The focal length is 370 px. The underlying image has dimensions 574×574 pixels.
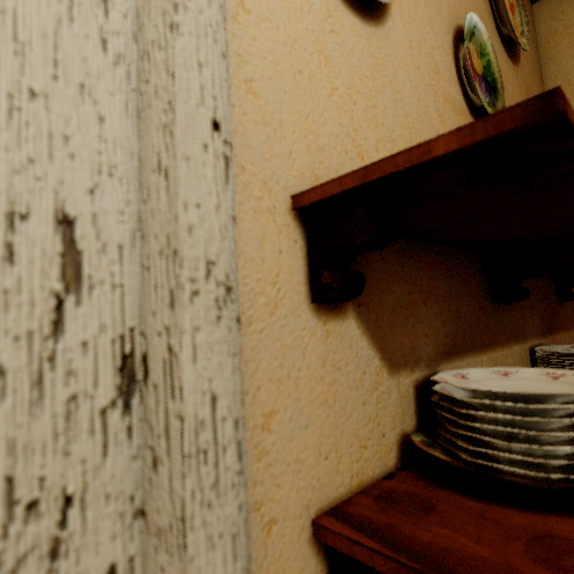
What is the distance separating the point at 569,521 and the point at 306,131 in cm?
56

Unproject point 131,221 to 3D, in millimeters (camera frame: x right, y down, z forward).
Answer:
(-137, -57, 318)

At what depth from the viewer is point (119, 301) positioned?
303 mm

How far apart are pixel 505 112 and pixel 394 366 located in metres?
0.40

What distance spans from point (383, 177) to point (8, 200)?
33 cm

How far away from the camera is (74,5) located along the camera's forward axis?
0.99 feet

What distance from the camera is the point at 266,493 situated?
0.40m

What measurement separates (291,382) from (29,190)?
32 cm

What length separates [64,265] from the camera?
28 cm

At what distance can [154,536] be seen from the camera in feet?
0.95

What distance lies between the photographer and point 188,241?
11.7 inches

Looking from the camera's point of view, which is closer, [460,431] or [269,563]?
[269,563]

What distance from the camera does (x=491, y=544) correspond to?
0.38 m

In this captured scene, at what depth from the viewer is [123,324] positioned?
1.00ft

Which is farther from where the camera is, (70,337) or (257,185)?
(257,185)

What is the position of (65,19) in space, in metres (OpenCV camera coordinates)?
(-0.19, -0.22, 0.30)

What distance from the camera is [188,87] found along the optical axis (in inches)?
12.3

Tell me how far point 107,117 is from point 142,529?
0.34 metres

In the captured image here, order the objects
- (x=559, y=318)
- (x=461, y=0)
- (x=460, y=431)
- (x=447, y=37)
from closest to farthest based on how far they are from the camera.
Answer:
1. (x=460, y=431)
2. (x=447, y=37)
3. (x=461, y=0)
4. (x=559, y=318)

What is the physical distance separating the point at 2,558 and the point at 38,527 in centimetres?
2

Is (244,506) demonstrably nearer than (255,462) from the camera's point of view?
Yes

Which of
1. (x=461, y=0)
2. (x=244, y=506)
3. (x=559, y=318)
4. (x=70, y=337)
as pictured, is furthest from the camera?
(x=559, y=318)

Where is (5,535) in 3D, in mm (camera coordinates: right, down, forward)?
(-184, 162, 236)
